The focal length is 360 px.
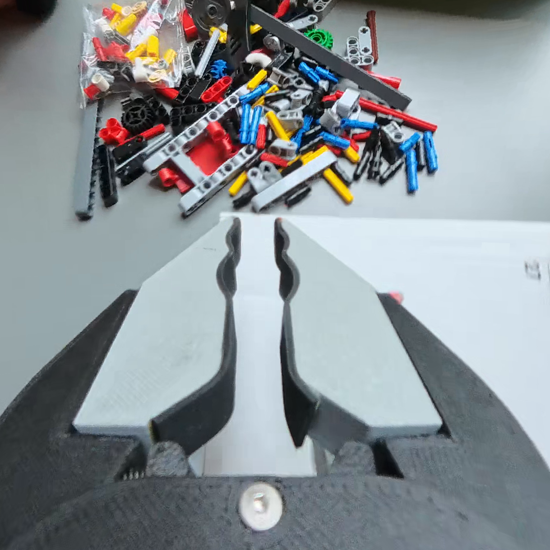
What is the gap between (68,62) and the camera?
249 mm

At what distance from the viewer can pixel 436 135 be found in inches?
8.34

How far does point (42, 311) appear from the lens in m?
0.20

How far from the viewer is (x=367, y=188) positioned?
20.6 cm

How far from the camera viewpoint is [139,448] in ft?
0.20

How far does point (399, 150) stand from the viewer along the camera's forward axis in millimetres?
206

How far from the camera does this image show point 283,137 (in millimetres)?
203

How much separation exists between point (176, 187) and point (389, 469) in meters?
0.19

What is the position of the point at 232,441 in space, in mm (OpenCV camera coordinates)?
(-20, 75, 169)

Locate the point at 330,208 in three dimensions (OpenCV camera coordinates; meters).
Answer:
(0.031, -0.039, 0.205)

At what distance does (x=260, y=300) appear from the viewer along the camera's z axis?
0.19 meters

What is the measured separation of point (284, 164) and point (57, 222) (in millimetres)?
142

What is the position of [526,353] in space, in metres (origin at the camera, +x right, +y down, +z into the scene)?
(0.115, 0.035, 0.175)

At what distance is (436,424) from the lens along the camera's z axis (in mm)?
68
